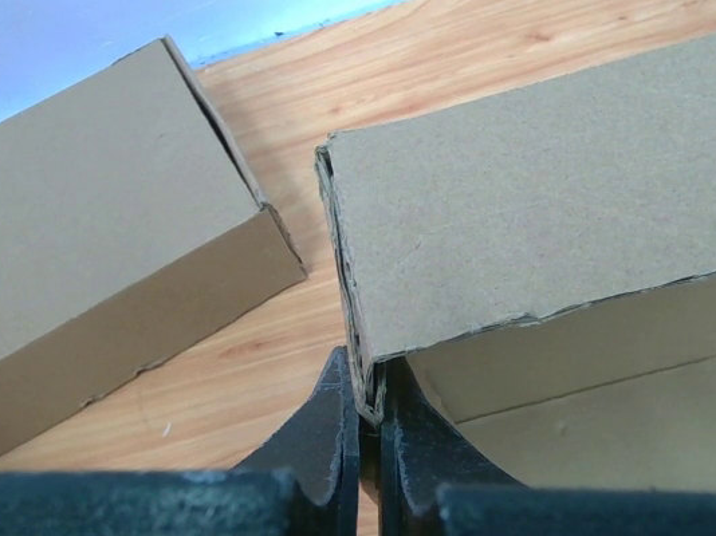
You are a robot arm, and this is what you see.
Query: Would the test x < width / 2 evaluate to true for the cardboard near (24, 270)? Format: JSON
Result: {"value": "yes"}
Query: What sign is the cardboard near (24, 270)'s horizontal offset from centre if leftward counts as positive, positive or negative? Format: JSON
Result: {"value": "positive"}
